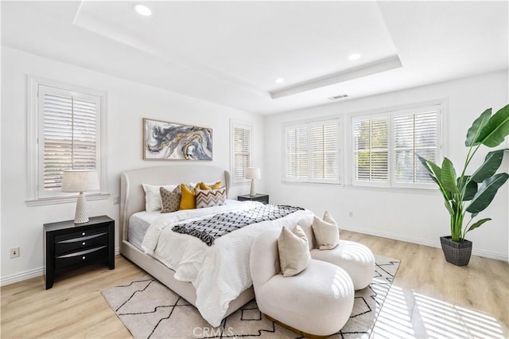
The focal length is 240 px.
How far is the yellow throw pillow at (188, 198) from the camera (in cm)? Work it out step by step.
Endpoints: (184, 183), (182, 210)
Physical size ≈ 39.0 cm
Apparent size = √((184 - 182)² + (210 - 183)²) = 27 px
Distance = focal length · physical size / apparent size = 240 · 39.0 / 27 = 346.7 cm
